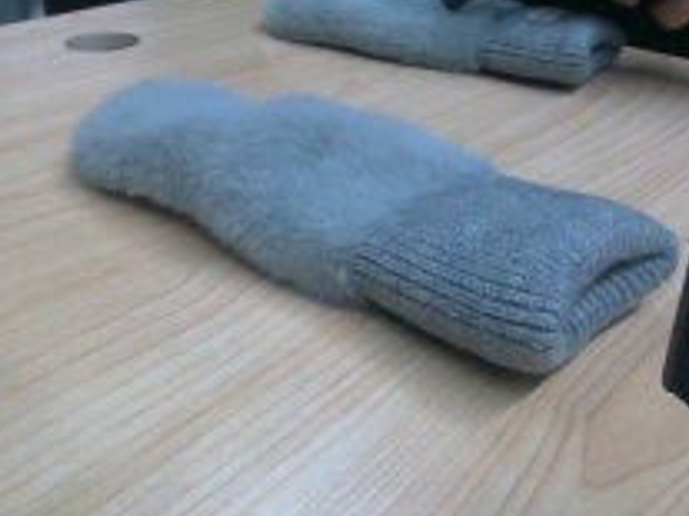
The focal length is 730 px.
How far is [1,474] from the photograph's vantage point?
0.160m

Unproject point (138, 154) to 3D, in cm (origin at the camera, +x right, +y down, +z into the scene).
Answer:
(-7.8, -3.9, 26.2)

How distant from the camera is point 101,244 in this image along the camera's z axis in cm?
24.8

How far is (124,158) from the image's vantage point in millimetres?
265

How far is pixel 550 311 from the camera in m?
0.187

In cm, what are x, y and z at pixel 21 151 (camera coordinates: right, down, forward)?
(-14.6, -4.8, 31.0)

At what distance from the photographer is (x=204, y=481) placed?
0.166 m

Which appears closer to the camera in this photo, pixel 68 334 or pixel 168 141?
pixel 68 334

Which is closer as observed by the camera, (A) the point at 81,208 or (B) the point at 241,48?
(A) the point at 81,208

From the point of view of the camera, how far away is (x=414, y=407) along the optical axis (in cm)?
19.3

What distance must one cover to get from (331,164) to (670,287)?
0.388ft

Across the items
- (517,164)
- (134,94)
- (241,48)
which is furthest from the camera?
(241,48)

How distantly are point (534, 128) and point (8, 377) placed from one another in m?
0.274

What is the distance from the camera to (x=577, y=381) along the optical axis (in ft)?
0.680

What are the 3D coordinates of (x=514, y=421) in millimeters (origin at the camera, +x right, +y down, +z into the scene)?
(42, 41, 192)

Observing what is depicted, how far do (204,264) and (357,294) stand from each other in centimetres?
5.5

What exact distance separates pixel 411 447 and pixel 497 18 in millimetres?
313

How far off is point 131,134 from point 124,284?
0.070 metres

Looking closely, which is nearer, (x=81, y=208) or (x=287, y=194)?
(x=287, y=194)

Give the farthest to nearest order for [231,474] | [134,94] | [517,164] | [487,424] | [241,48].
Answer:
[241,48] → [517,164] → [134,94] → [487,424] → [231,474]

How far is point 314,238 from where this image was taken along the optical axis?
0.748 ft

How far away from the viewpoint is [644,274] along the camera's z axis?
0.226 m

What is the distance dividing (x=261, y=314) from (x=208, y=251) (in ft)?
0.136
